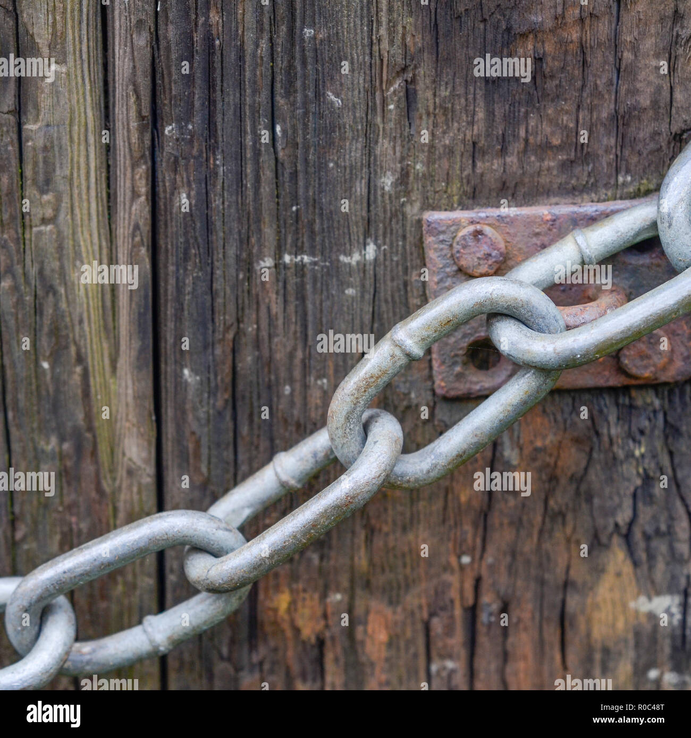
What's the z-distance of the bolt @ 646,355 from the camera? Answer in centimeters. 35.1 centimeters
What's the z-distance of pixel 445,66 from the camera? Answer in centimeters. 33.7 centimeters
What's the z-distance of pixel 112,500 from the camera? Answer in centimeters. 37.4 centimeters
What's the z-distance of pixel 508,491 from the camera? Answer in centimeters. 37.5 centimeters
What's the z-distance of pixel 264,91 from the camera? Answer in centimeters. 33.8 centimeters
